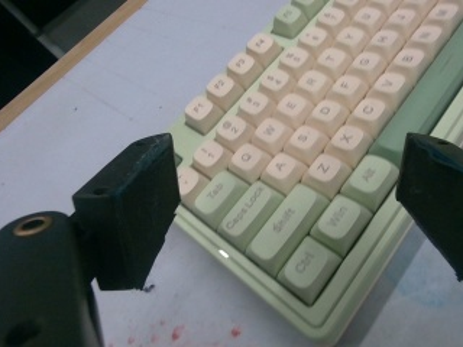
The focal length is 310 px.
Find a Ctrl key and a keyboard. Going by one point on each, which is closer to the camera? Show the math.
Ctrl key: pixel (313, 263), depth ≈ 12.3 cm
Keyboard: pixel (362, 71), depth ≈ 16.5 cm
Comparison: 12.3 < 16.5
Closer to the camera: Ctrl key
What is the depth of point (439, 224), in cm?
8.6
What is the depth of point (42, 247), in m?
0.063
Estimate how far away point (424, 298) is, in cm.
13.0
